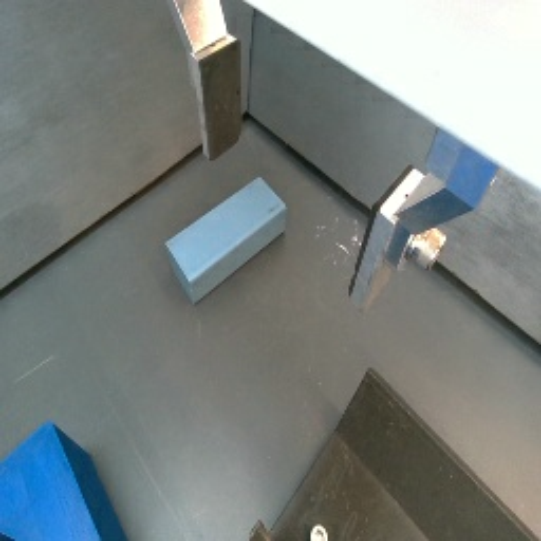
Operator: What would the block at pixel column 225, row 237 measure tip to tip? Spell it out.
Robot: Ten centimetres
